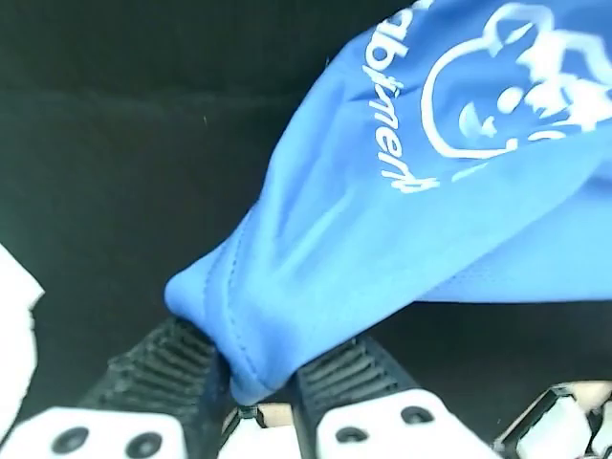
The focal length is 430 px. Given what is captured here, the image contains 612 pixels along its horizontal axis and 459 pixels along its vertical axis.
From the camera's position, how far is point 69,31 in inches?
8.45

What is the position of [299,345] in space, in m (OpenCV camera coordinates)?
(0.001, 0.027, 0.096)

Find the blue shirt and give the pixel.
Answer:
(382,249)

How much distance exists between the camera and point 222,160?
0.24 meters

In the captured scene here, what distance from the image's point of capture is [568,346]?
0.27 m

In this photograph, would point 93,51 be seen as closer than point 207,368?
No

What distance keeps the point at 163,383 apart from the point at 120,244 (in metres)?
0.19

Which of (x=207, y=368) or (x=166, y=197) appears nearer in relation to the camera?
(x=207, y=368)

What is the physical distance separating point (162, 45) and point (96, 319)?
0.540 feet

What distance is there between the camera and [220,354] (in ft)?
0.33

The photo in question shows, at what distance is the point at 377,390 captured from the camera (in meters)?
0.09

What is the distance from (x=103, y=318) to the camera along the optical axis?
10.48 inches

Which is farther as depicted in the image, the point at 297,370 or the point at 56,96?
the point at 56,96

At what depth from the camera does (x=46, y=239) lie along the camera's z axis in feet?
0.83

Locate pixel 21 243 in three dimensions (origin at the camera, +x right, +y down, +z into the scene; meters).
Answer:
(-0.158, 0.011, 0.252)

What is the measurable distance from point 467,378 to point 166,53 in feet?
0.84

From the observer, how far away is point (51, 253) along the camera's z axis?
0.26 m

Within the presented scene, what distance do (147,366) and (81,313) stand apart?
0.20 metres
